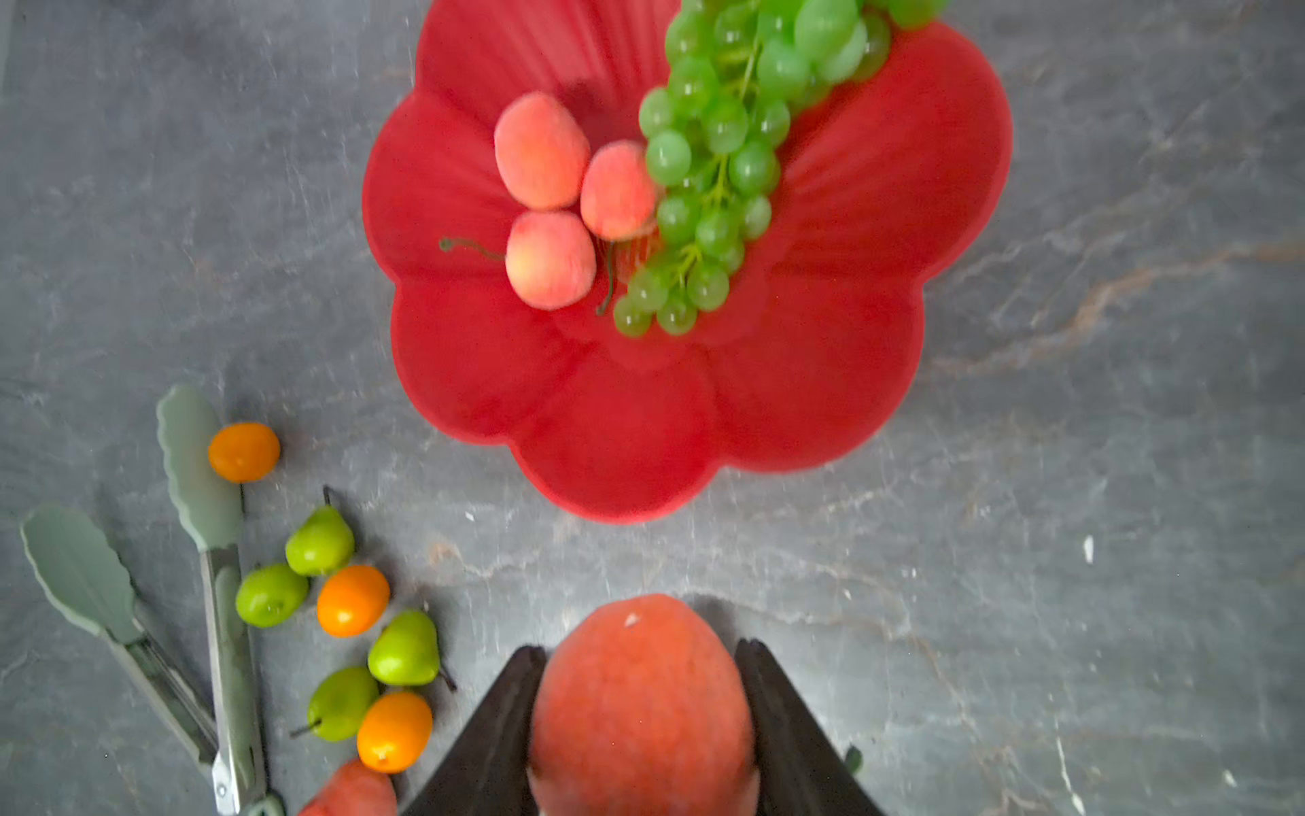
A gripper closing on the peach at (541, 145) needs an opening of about 4.0 cm.
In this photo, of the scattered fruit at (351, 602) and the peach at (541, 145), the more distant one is the scattered fruit.
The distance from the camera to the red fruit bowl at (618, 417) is 20.7 cm.
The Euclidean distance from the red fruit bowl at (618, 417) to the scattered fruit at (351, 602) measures 16.6 cm.
